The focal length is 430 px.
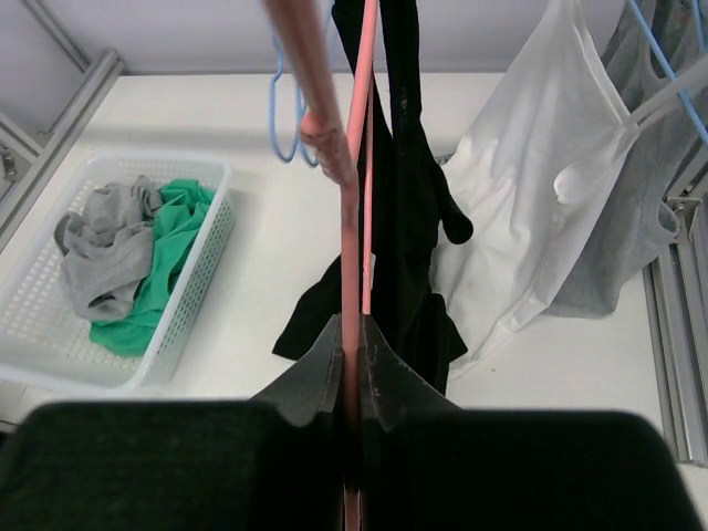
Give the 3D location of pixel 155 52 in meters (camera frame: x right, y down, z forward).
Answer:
(-0.422, -0.461, 0.902)

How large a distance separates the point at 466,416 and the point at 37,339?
732mm

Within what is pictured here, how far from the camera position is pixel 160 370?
1.733ft

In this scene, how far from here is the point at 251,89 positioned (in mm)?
837

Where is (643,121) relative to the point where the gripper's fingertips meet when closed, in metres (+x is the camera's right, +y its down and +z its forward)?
(0.203, -0.122, 0.149)

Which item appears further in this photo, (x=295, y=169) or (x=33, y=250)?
(x=295, y=169)

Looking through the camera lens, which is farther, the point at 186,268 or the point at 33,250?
the point at 33,250

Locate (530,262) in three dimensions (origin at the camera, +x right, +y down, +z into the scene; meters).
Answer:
(0.208, -0.010, 0.512)

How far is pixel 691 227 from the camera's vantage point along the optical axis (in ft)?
1.629

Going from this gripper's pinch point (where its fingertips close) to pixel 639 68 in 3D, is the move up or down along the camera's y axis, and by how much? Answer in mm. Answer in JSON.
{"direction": "up", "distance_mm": 200}

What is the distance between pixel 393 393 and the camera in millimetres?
80

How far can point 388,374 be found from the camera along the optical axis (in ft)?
0.298

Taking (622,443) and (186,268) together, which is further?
(186,268)

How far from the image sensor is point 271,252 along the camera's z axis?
0.644m

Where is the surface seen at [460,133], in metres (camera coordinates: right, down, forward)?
(0.169, -0.221, 0.690)

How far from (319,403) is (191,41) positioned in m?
0.973

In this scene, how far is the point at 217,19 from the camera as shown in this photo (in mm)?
802

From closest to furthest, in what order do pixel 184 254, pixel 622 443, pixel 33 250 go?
1. pixel 622 443
2. pixel 184 254
3. pixel 33 250

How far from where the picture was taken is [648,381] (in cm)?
47.6

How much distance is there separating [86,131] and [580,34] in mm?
892

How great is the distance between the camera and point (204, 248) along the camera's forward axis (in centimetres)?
57.8

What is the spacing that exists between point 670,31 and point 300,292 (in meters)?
0.480

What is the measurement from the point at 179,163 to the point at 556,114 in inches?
19.81

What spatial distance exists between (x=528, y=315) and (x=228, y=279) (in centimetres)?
41.3

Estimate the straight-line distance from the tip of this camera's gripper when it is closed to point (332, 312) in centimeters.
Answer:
41.9

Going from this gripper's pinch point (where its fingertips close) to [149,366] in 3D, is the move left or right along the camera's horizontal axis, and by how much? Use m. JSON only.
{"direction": "left", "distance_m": 0.227}

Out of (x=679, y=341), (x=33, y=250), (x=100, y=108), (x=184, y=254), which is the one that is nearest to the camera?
(x=679, y=341)
